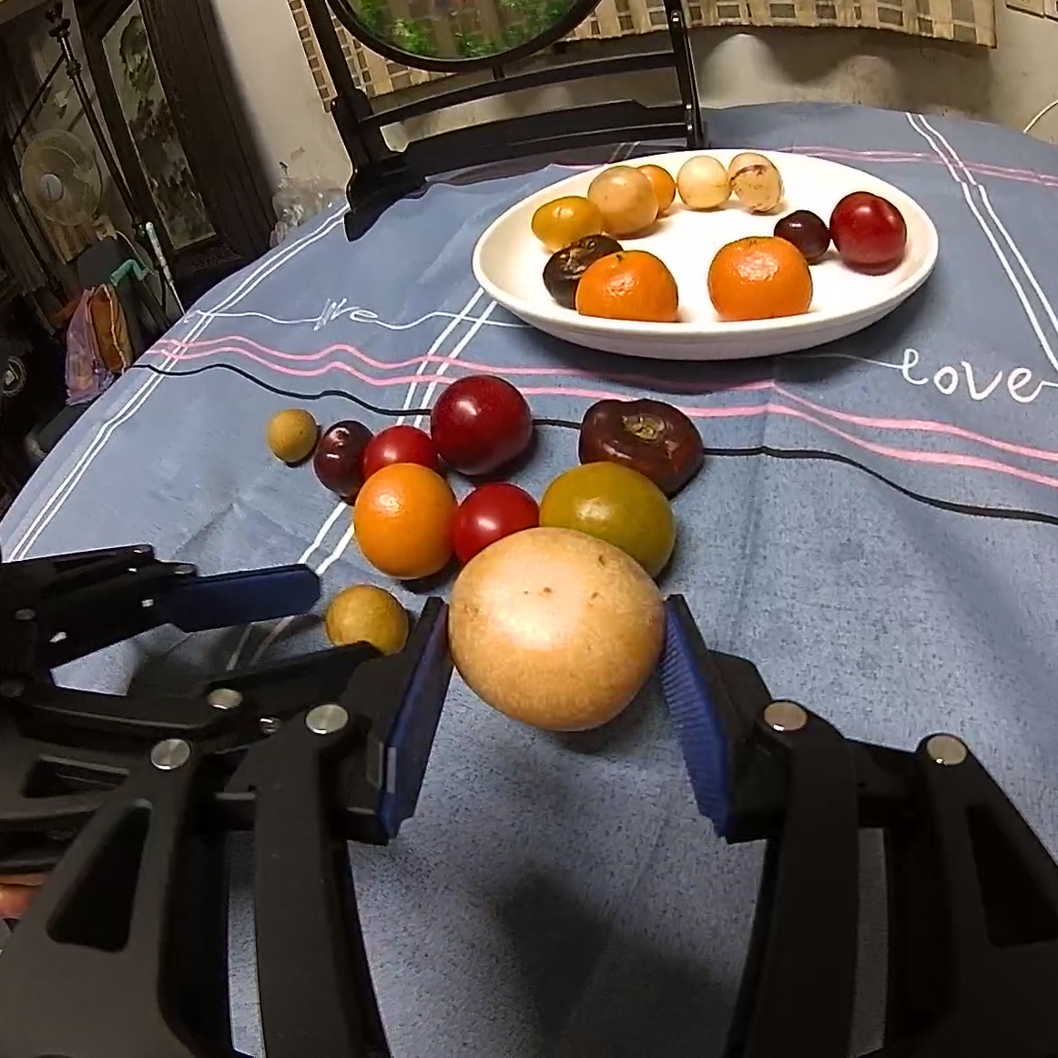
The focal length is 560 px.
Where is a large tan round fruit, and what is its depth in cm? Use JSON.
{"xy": [558, 631], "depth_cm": 10.0}
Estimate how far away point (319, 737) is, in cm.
7.0
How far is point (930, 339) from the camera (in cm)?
20.8
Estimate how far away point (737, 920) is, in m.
0.093
